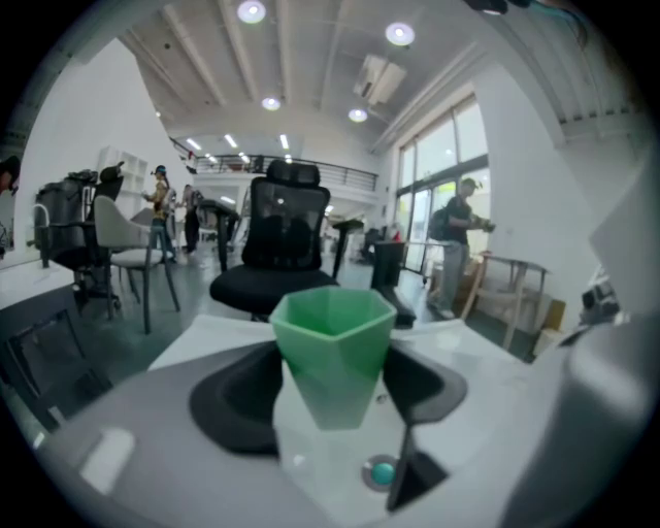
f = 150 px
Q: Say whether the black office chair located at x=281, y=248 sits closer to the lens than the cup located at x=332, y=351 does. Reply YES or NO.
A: NO
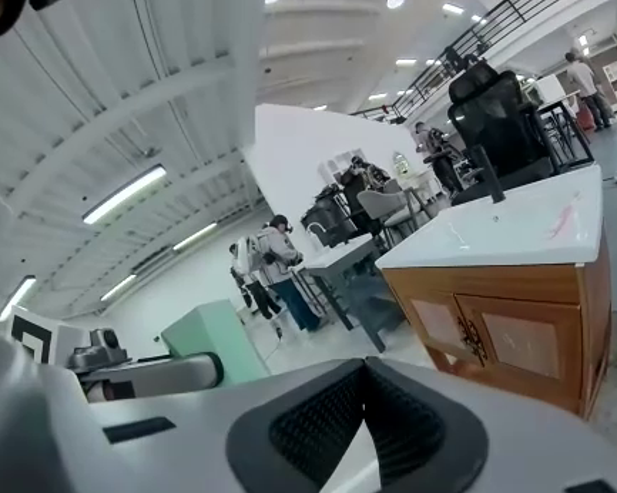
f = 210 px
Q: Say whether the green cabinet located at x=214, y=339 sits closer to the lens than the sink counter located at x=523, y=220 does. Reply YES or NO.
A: YES
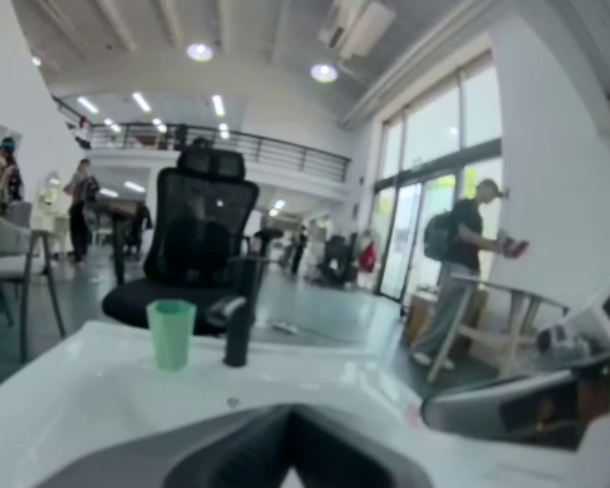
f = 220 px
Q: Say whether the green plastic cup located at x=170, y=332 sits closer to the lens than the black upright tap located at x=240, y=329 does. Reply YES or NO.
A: YES
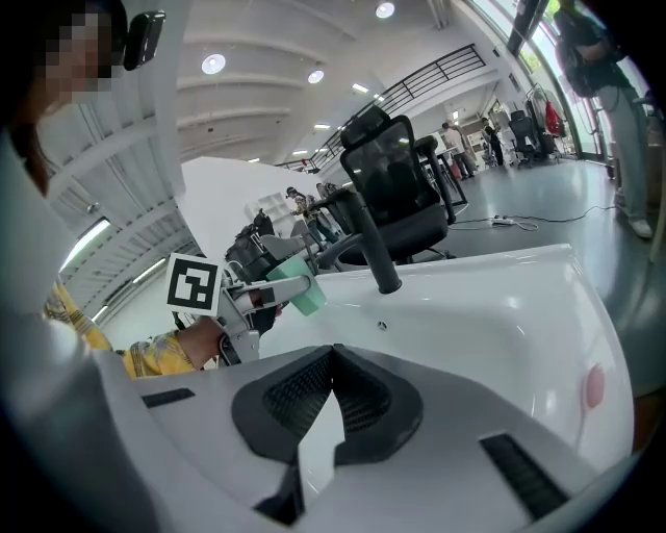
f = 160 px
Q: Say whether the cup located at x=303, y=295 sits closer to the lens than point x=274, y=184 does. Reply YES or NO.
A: YES
